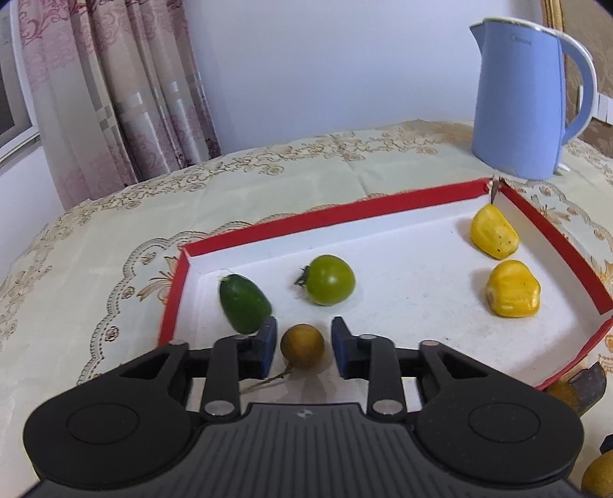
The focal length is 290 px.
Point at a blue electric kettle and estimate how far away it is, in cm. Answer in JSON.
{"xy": [521, 103], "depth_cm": 26.0}
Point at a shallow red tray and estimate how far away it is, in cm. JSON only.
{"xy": [382, 199], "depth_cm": 24.5}
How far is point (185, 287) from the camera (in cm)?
22.2
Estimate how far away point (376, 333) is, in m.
0.183
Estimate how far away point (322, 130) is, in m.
1.067
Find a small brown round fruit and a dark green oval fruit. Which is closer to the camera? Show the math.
Small brown round fruit: pixel (302, 346), depth ≈ 15.9 cm
Dark green oval fruit: pixel (244, 304), depth ≈ 18.5 cm
Depths: 15.9 < 18.5
Closer to the camera: small brown round fruit
